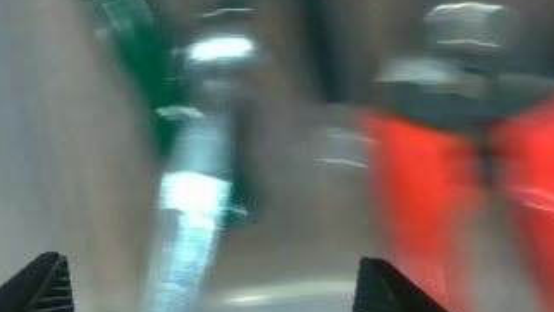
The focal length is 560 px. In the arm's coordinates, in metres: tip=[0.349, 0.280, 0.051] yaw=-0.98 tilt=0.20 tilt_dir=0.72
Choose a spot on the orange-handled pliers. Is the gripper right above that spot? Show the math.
Orange-handled pliers: at (494, 88)
Where the gripper would land: (218, 162)
Gap right in the picture ≈ 0.068 m
Gap up in the picture ≈ 0.022 m
Picture right, in the arm's axes = (cos(yaw), sin(yaw)) = (cos(-0.98), sin(-0.98)) = (0.557, -0.830)
Picture up, in the arm's axes = (-sin(yaw), cos(yaw)) = (0.830, 0.557)
Move = gap right * picture right + gap up * picture up = 0.068 * (0.557, -0.830) + 0.022 * (0.830, 0.557) = (0.056, -0.044) m
Goal = tip + move = (0.349, 0.280) + (0.056, -0.044) = (0.405, 0.236) m
Length of the move = sqrt(0.056^2 + (-0.044)^2) = 0.071 m
Lined up (within 0.02 m)? 0.071 >= 0.02, so no
